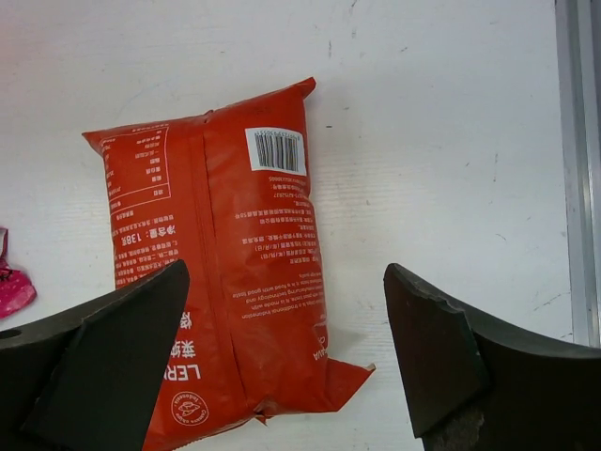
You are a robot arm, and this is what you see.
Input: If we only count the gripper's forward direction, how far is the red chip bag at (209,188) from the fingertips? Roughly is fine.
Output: 9 centimeters.
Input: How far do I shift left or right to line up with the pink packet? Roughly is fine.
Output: Left by 26 centimeters.
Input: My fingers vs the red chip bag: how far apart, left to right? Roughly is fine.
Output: Left by 5 centimeters.
